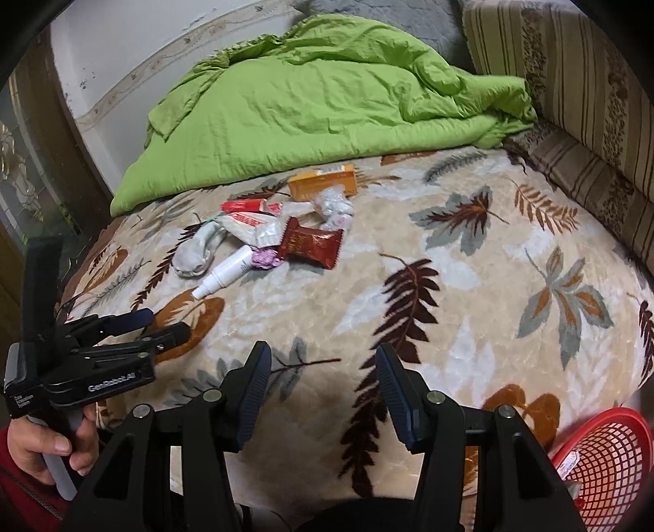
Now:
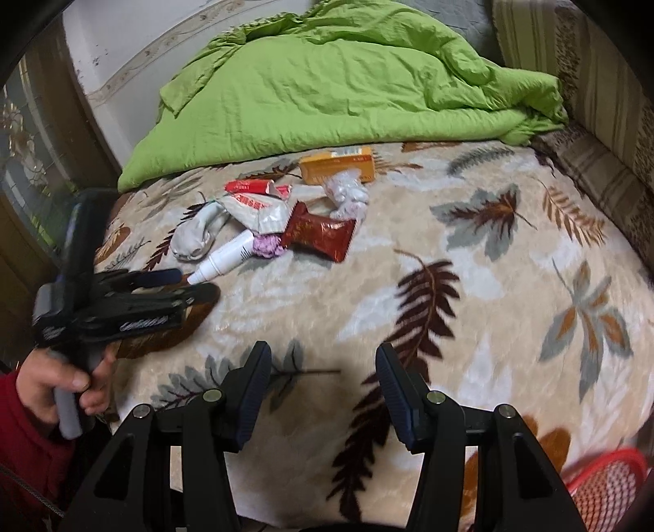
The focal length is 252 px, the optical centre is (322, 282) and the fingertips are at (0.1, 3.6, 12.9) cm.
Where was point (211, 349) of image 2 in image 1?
[221, 352]
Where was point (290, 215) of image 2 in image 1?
[284, 230]
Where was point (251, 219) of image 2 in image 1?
[249, 235]
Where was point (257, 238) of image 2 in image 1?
[255, 252]
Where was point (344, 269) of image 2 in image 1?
[336, 274]
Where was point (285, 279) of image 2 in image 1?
[284, 287]
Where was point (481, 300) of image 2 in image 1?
[460, 290]
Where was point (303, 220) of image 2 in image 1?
[296, 233]
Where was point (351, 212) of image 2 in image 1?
[338, 224]
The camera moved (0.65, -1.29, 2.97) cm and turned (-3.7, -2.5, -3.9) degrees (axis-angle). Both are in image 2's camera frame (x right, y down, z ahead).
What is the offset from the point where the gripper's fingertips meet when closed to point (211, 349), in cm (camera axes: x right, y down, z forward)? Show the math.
Same point in image 1: (221, 352)
Lens distortion: small
With the camera's turn undone = (221, 352) rotated by (3.7, 2.5, 3.9) degrees = (231, 327)
Disparity in y = 327 − 349 = -22 px
Pixels from centre = 327 − 282 = 45 px
Depth = (focal length × move down − pixels from centre × move ahead) ÷ disparity = (252 × (-1.29) − 45 × 2.97) ÷ (-22) = (-325.08 − 133.65) ÷ (-22) = -458.73 ÷ (-22) = 20.9 cm
Right of the camera ≈ -10.3 cm
Down from the camera ≈ 6.1 cm
Offset = (right, down, depth) − fingertips = (-10.3, 6.1, 20.9) − (0.1, 3.6, 12.9) = (-10.4, 2.5, 8.0) cm
Between the fingers? no
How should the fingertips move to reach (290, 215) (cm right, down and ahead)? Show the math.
Same point in image 1: (284, 230)
Lens distortion: small
With the camera's turn undone = (284, 230) rotated by (3.7, 2.5, 3.9) degrees = (299, 211)
Disparity in x = 299 − 290 = 9 px, too small to triangulate
Depth by eye ≈ 26.2 cm
Right of the camera ≈ -3.5 cm
Down from the camera ≈ -7.2 cm
Offset = (right, down, depth) − fingertips = (-3.5, -7.2, 26.2) − (0.1, 3.6, 12.9) = (-3.6, -10.8, 13.3) cm
Between the fingers? no
